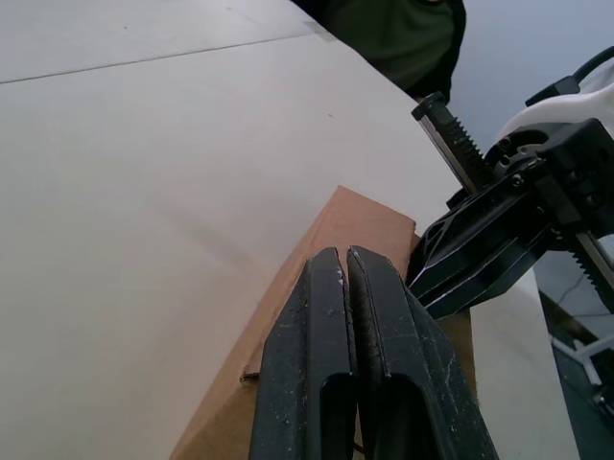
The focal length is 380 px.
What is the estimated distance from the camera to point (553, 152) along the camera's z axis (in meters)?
0.126

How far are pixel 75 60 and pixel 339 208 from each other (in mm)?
240

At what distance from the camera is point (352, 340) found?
0.064 meters

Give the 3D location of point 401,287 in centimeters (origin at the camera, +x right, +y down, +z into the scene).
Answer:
(1.8, 1.1, 7.2)

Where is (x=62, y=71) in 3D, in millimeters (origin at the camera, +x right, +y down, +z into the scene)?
(-162, -105, 249)

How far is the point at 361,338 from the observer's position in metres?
0.066

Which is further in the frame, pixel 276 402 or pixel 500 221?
pixel 500 221

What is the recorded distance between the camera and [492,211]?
0.129 meters

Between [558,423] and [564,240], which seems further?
[558,423]

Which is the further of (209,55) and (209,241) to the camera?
(209,55)

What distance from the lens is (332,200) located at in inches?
5.67

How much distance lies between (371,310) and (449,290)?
2.48 inches

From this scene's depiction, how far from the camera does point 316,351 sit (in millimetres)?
61

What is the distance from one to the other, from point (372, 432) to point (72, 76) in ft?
0.925

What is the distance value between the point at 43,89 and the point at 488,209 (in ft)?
0.830

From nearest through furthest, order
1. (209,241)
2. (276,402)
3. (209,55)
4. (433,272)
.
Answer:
(276,402)
(433,272)
(209,241)
(209,55)

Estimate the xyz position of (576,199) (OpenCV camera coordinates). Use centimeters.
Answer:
(9.1, -1.0, 12.6)

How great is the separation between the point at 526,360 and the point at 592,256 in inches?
7.46

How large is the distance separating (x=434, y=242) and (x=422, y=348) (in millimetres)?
72

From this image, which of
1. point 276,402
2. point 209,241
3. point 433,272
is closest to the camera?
point 276,402

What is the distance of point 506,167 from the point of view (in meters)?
0.146

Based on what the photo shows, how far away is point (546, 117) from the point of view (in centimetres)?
15.8

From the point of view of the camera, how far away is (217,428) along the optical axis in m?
0.085
